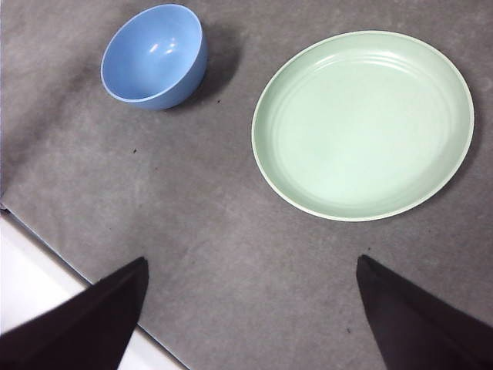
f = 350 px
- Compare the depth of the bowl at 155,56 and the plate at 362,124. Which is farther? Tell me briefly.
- The bowl.
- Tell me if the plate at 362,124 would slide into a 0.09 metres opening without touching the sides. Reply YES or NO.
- NO
